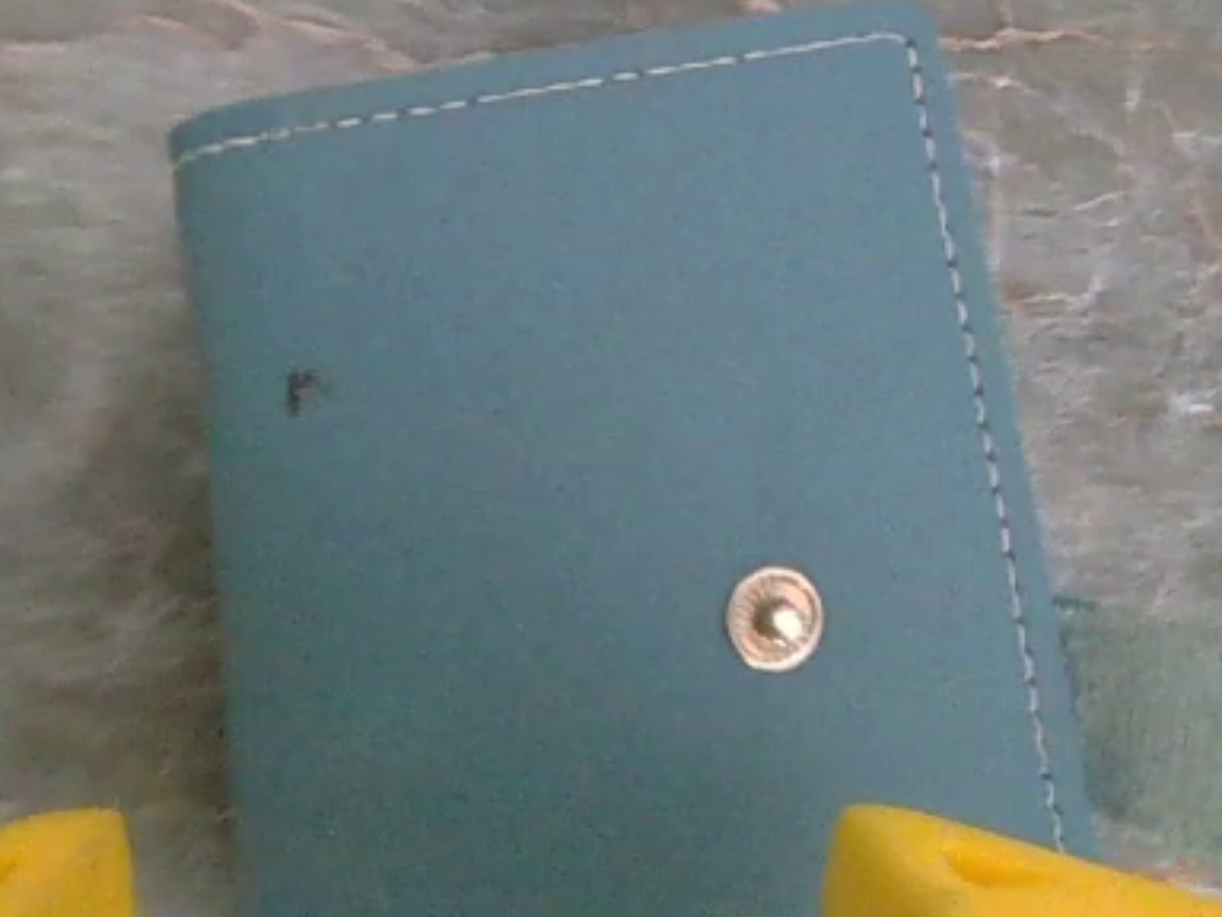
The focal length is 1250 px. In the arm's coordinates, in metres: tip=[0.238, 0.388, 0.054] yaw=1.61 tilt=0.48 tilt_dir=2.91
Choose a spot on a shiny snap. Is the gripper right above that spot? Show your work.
Shiny snap: pixel (771, 612)
Going straight down, the gripper lands at: (463, 818)
Error right in the picture ~ 0.027 m
Error up in the picture ~ 0.017 m
Picture right, in the arm's axes = (cos(yaw), sin(yaw)) = (cos(1.61), sin(1.61)) = (-0.039, 0.999)
Picture up, in the arm's axes = (-sin(yaw), cos(yaw)) = (-0.999, -0.039)
Move = error right * picture right + error up * picture up = 0.027 * (-0.039, 0.999) + 0.017 * (-0.999, -0.039) = (-0.018, 0.026) m
Target = tip + move = (0.238, 0.388) + (-0.018, 0.026) = (0.220, 0.414) m
Length of the move = sqrt((-0.018)**2 + 0.026**2) = 0.032 m
Lined up (within 0.02 m)? 0.032 >= 0.02, so no
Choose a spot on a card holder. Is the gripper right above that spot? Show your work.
Card holder: pixel (631, 565)
Going straight down, the gripper lands at: (463, 818)
Error right in the picture ~ 0.015 m
Error up in the picture ~ 0.021 m
Picture right, in the arm's axes = (cos(yaw), sin(yaw)) = (cos(1.61), sin(1.61)) = (-0.039, 0.999)
Picture up, in the arm's axes = (-sin(yaw), cos(yaw)) = (-0.999, -0.039)
Move = error right * picture right + error up * picture up = 0.015 * (-0.039, 0.999) + 0.021 * (-0.999, -0.039) = (-0.022, 0.014) m
Target = tip + move = (0.238, 0.388) + (-0.022, 0.014) = (0.216, 0.402) m
Length of the move = sqrt((-0.022)**2 + 0.014**2) = 0.026 m
Lined up (within 0.02 m)? 0.026 >= 0.02, so no
